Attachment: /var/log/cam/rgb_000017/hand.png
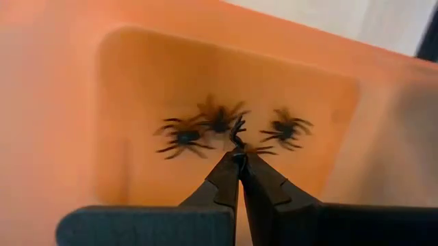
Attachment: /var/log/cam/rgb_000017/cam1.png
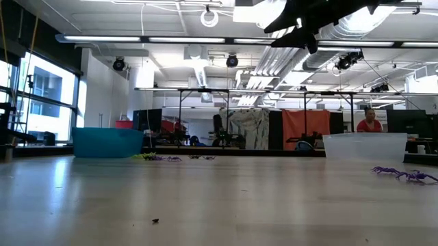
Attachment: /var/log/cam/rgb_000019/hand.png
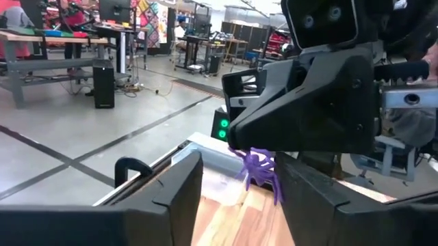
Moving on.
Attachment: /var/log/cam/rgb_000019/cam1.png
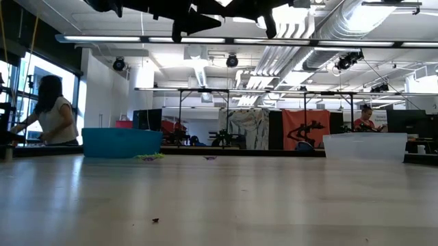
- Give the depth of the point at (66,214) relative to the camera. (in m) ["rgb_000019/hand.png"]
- Around 0.035 meters
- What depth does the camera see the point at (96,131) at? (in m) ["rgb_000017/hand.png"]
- Around 0.121 meters
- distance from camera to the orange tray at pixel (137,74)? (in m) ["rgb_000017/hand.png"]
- Around 0.116 meters
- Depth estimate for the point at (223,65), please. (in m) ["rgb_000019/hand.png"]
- Around 5.926 meters
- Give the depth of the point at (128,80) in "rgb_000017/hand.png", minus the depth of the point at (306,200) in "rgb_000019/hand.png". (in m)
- 0.040 meters
